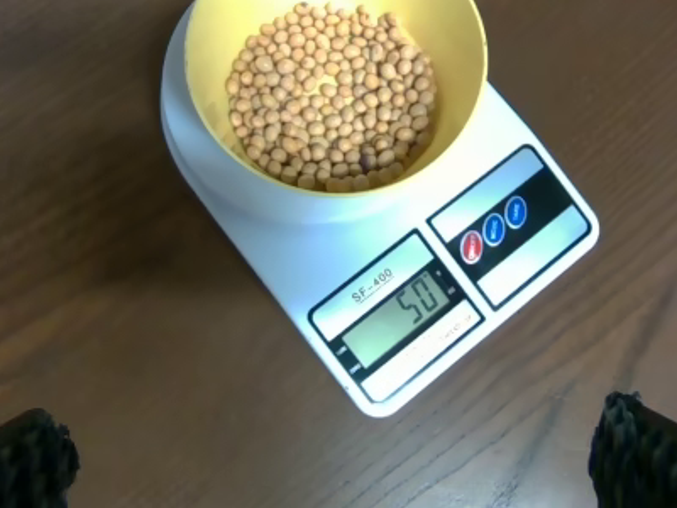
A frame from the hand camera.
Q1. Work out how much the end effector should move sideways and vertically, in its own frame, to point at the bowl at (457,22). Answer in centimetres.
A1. Right 5.3 centimetres, up 5.4 centimetres.

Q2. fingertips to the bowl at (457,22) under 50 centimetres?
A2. Yes.

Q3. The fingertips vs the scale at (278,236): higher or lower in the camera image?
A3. Lower.

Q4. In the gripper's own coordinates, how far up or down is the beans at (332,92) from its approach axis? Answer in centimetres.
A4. Up 2.4 centimetres.

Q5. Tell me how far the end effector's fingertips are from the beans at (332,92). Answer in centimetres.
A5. ~18.9 centimetres.

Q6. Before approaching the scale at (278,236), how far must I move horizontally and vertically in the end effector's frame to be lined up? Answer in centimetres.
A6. Left 2.6 centimetres, down 3.9 centimetres.

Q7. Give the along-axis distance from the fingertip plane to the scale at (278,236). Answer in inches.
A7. ~6.5 inches.

